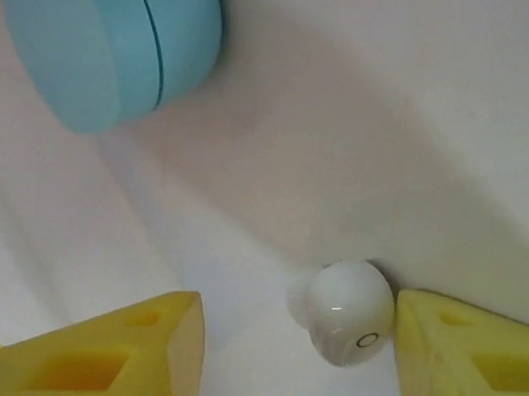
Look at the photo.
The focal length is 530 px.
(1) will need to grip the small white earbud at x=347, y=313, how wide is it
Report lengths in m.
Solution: Around 0.018 meters.
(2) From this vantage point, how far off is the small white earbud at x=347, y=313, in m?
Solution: Around 0.090 meters.
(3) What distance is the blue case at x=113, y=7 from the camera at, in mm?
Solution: Around 80 millimeters.
